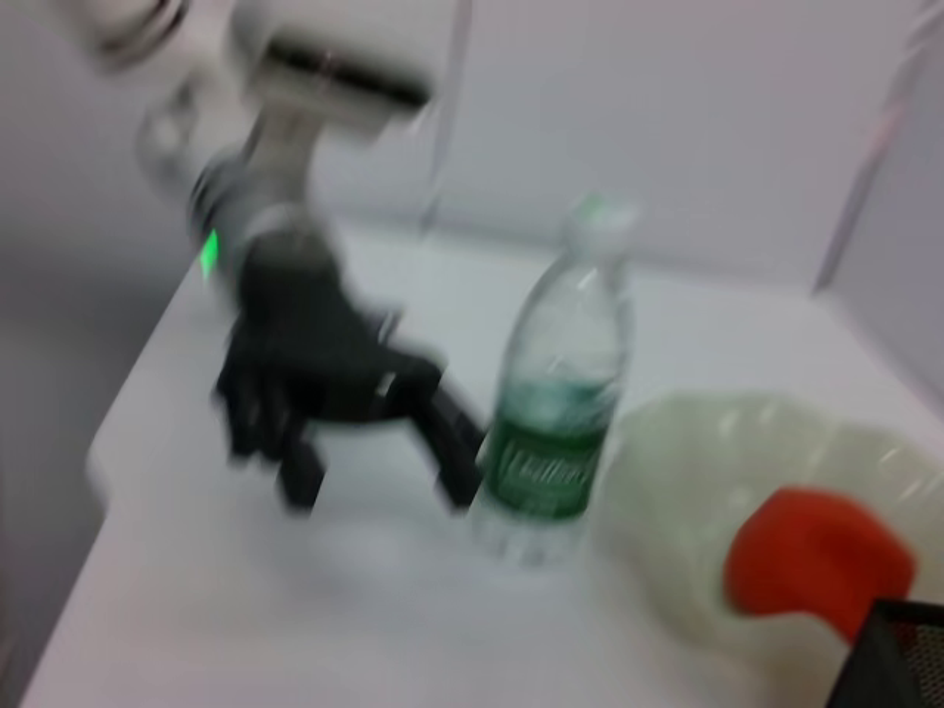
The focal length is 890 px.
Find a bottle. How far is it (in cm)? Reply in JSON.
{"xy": [553, 421], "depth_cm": 41.5}
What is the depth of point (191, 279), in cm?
68.1
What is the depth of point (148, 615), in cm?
38.2
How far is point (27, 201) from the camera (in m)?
0.841
